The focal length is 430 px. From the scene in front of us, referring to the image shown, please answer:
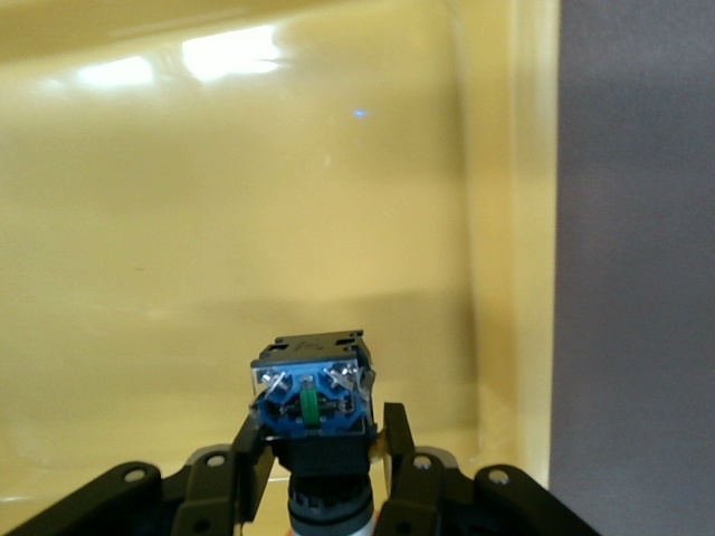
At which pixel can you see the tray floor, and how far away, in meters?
(279, 222), 0.178 meters

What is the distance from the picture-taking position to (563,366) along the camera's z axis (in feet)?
0.654

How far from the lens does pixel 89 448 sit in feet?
0.760

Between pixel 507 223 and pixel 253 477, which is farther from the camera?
pixel 507 223

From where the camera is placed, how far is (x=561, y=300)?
0.613 feet

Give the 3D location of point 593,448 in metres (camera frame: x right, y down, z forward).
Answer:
(0.118, 0.091, 0.217)

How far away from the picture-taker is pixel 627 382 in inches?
7.92

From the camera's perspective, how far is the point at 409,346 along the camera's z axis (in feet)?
0.654

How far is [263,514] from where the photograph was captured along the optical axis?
0.746ft

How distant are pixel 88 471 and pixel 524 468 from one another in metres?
0.230

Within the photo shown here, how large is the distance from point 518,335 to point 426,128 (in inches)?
3.45

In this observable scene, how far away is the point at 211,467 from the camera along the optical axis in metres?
0.114

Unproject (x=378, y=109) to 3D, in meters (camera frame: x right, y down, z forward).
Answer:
(0.007, -0.059, 0.160)

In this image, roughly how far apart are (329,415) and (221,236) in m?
0.090

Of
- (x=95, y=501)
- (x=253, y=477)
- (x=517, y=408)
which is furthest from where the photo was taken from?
(x=517, y=408)

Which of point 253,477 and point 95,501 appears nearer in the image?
point 95,501

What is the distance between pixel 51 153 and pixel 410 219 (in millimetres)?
145

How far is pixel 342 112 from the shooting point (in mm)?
161
